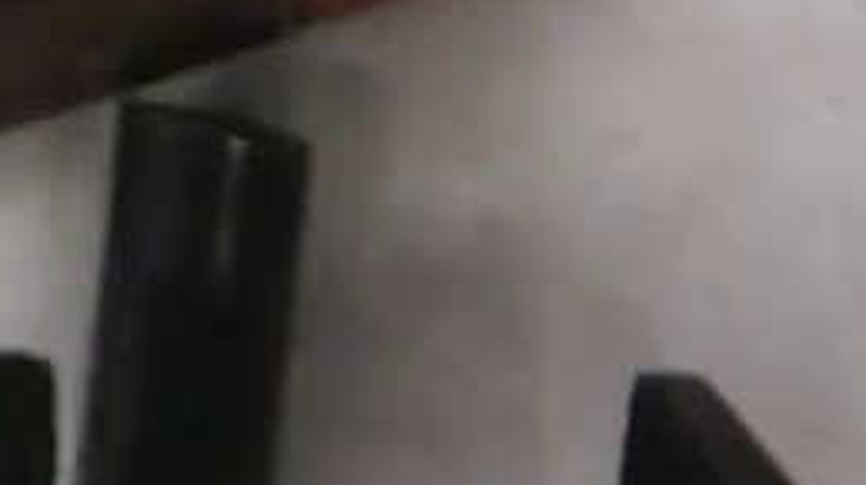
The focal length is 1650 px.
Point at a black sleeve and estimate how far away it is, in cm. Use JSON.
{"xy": [192, 376], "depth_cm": 13.9}
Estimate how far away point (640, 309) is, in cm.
15.0
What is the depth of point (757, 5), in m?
0.150
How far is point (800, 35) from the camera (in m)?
0.150
